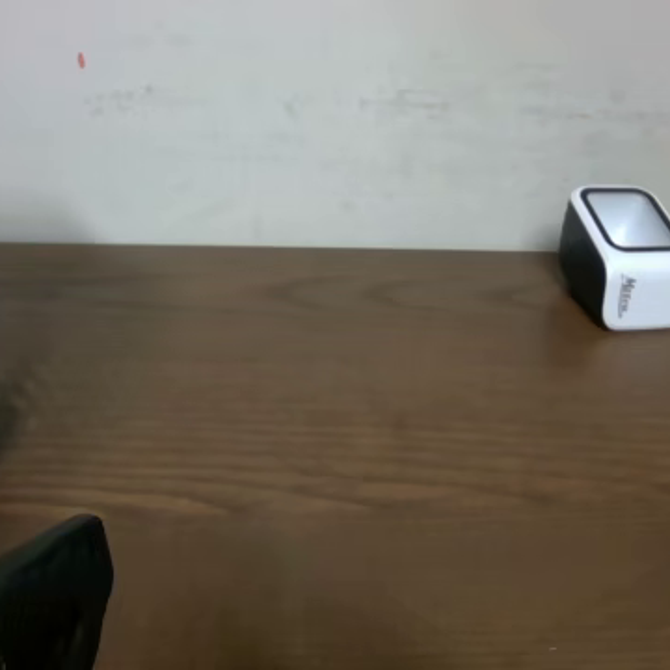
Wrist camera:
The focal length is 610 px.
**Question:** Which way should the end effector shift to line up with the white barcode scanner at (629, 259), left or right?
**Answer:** Right.

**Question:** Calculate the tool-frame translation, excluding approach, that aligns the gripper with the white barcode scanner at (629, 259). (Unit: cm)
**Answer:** Right: 18.4 cm and down: 8.4 cm.

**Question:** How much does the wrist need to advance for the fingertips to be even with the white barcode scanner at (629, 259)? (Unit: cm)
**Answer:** 38.8 cm.

